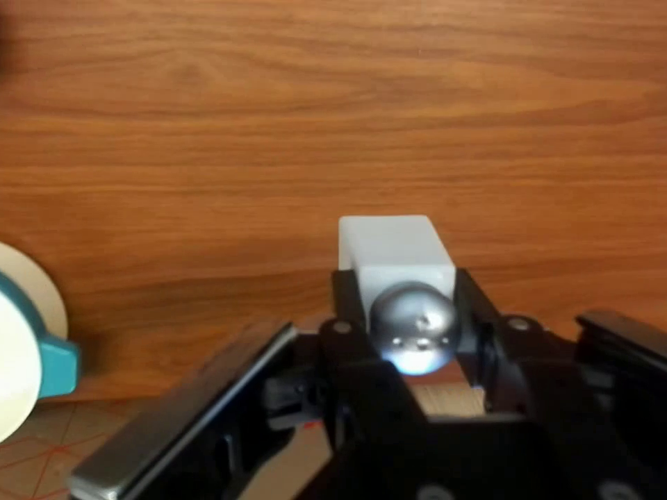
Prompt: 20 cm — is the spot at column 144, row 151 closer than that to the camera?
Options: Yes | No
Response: No

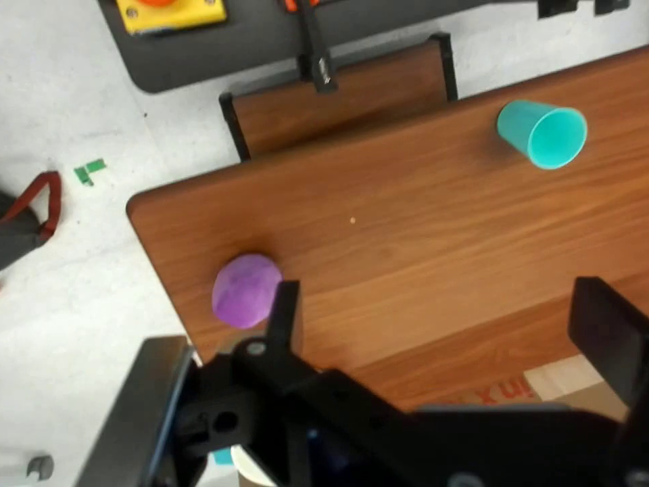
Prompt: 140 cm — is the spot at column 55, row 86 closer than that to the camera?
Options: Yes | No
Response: Yes

